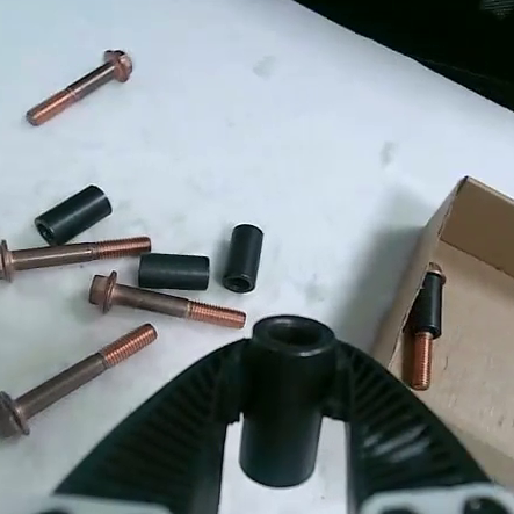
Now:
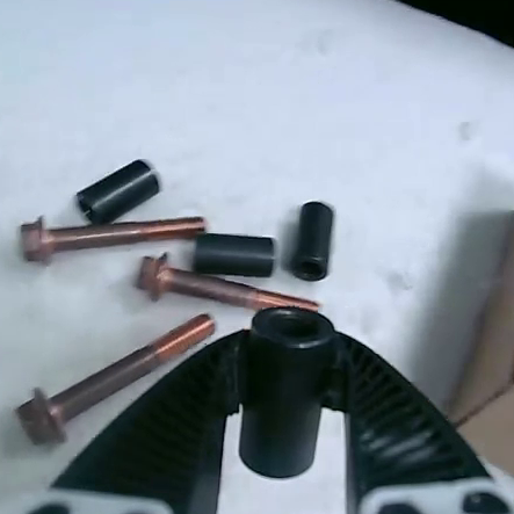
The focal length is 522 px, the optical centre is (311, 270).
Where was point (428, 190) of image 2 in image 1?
[347, 210]
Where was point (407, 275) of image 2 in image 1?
[322, 287]
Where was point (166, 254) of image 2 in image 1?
[115, 272]
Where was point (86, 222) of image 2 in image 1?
[44, 243]
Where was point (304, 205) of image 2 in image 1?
[236, 228]
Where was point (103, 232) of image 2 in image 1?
[59, 253]
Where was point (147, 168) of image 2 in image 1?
[101, 193]
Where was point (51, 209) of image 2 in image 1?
[13, 232]
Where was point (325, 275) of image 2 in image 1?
[252, 288]
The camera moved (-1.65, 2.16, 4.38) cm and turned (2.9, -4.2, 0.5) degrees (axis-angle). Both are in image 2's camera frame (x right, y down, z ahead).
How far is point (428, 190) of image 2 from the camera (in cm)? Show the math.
Match in image 1: (347, 210)
Lens distortion: small
Without the rotation = (347, 210) rotated by (-2.9, 4.2, -0.5) degrees = (385, 236)
Parallax in y = 236 - 190 = 46 px
Pixels from centre = 236 - 270 = -34 px
Depth = (focal length × move down - pixels from centre × move ahead) / parallax = (522 × 2.16 - (-34) × 4.38) / 46 = (1127.52 - (-148.92)) / 46 = 1276.44 / 46 = 27.7 cm
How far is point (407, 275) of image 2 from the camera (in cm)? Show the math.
Match in image 1: (322, 287)
Lens distortion: small
Without the rotation = (322, 287) rotated by (-2.9, 4.2, -0.5) degrees = (361, 313)
Parallax in x = 361 - 407 = -46 px
Pixels from centre = 361 - 311 = 50 px
Depth = (focal length × move right - pixels from centre × move ahead) / parallax = (522 × (-1.65) - 50 × 4.38) / (-46) = (-861.3 - 219) / (-46) = -1080.3 / (-46) = 23.5 cm
